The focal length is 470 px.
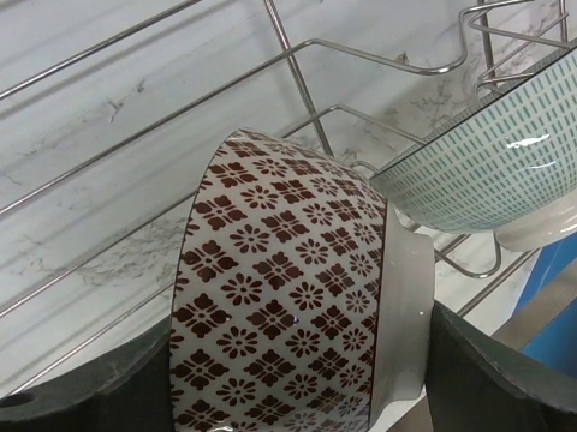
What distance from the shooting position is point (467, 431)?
0.09m

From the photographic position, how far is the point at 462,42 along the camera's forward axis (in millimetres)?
261

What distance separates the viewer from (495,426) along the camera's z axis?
7.7 cm

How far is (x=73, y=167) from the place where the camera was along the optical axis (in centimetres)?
19.3

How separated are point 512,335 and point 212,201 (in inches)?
5.93

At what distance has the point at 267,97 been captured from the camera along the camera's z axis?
8.73 inches

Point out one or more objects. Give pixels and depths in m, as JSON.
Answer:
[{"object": "brown-diamond bowl", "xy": [284, 303], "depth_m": 0.106}, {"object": "teal bowl", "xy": [512, 123], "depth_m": 0.140}]

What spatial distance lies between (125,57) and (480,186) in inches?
5.57

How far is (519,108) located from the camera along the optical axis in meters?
0.14

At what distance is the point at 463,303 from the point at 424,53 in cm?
19.0

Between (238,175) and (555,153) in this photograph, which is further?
(555,153)

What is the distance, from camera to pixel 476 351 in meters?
0.09

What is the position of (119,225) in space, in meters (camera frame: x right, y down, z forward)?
(-0.073, 0.004, 0.208)

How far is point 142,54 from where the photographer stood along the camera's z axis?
0.19 meters

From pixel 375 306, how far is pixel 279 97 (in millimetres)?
138

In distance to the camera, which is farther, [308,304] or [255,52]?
[255,52]

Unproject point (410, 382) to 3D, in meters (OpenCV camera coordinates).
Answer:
(0.034, 0.047, 0.127)

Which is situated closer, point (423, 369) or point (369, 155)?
point (423, 369)
